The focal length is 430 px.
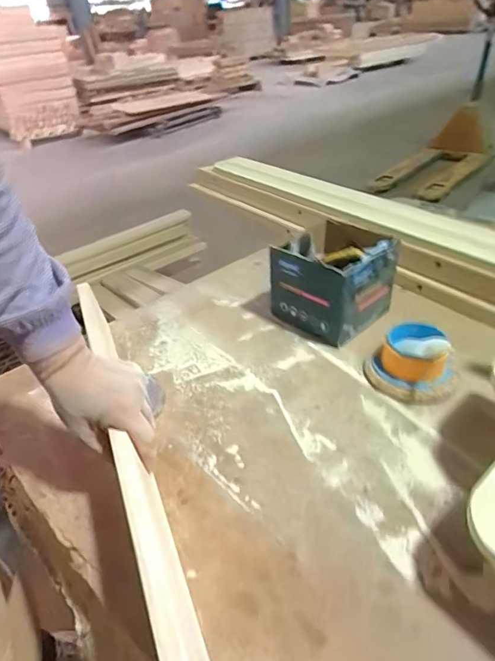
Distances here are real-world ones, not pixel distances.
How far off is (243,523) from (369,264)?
1.147ft

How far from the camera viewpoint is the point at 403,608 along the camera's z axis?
1.091 feet

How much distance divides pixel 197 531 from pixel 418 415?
278mm

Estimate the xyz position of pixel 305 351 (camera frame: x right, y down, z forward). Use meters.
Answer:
(0.080, 0.030, 0.598)

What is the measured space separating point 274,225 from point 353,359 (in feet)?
1.508

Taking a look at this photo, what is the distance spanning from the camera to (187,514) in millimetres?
417

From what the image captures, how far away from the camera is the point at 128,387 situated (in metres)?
0.386

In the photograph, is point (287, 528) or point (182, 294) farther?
point (182, 294)

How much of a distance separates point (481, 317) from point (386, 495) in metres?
0.347

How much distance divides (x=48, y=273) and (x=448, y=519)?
1.367 feet

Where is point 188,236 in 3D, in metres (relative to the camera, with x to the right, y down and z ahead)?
(-0.322, -0.505, 2.372)

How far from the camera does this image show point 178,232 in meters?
2.366

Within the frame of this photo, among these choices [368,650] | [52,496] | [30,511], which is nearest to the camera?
[368,650]

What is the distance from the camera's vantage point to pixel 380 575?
0.353 metres

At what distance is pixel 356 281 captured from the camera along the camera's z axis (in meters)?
0.553

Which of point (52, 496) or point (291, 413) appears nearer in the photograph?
point (52, 496)

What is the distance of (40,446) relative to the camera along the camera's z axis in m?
0.494

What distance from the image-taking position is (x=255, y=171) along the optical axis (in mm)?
1039

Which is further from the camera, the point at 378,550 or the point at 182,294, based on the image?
the point at 182,294

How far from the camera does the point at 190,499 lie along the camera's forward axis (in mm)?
428

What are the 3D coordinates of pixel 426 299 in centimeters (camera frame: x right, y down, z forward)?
(28.3, -4.9, 68.7)

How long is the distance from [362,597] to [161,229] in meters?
2.226

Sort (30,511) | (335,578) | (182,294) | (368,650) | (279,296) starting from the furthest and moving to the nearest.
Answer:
(182,294) > (279,296) > (30,511) > (335,578) > (368,650)
